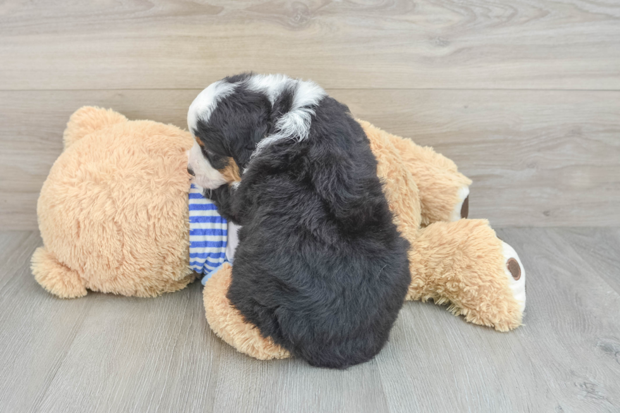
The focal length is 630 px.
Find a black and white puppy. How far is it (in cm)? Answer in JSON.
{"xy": [301, 217], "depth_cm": 54.4}
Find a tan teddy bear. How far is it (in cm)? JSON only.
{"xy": [149, 224], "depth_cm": 66.4}
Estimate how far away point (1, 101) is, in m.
0.771
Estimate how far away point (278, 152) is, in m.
0.545
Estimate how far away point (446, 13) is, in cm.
74.2
